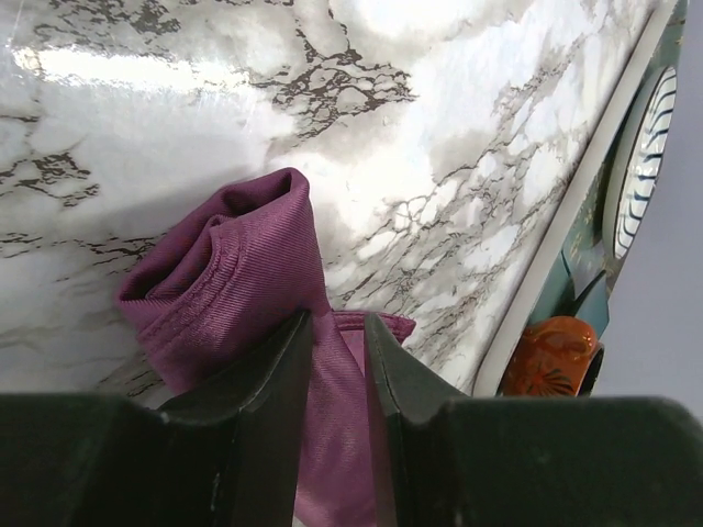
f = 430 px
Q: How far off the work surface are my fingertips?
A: Around 0.6 inches
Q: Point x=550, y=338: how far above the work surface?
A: Around 1.4 inches
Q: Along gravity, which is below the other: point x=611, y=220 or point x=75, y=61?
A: Point x=75, y=61
